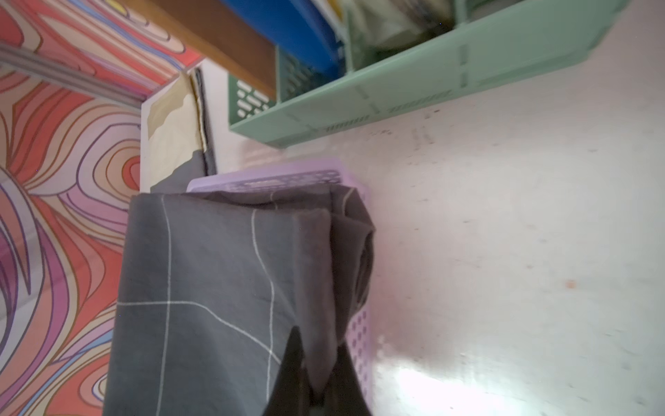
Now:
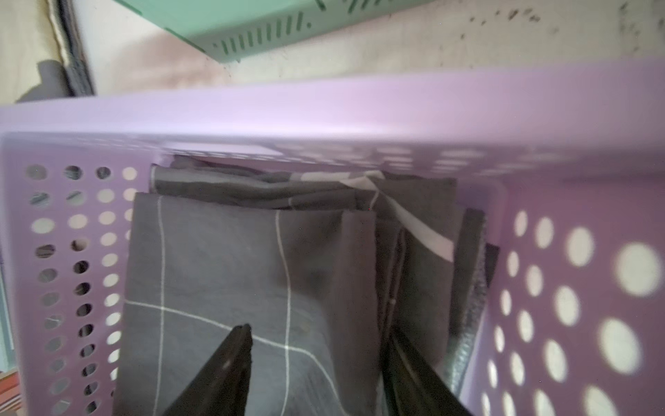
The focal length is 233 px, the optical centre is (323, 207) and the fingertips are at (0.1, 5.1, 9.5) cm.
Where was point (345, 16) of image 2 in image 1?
[325, 132]
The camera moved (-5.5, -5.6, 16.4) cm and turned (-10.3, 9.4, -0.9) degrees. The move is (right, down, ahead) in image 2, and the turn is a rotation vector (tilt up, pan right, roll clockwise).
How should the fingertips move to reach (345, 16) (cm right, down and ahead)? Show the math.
Same point in image 1: (325, 132)
Lens distortion: small
With the camera's turn undone = (325, 132) rotated by (10.3, -9.4, 0.9) degrees = (287, 81)
Shift in y = 81 - 16 = 65 px
Pixels from centre = 81 - 207 = -126 px
Depth = (focal length * move down - pixels from centre * move ahead) / shift = (233 * (-5.6) - (-126) * 16.4) / 65 = (-1304.8 - (-2066.4)) / 65 = 761.6 / 65 = 11.7 cm
Right of the camera ≈ 1.1 cm
Down from the camera ≈ -8.9 cm
From the fingertips = (right, down, depth) - fingertips = (1.1, -8.9, 11.7) - (0.1, 5.1, 9.5) = (1.0, -14.0, 2.2) cm
Would the fingertips close on that exact spot? no
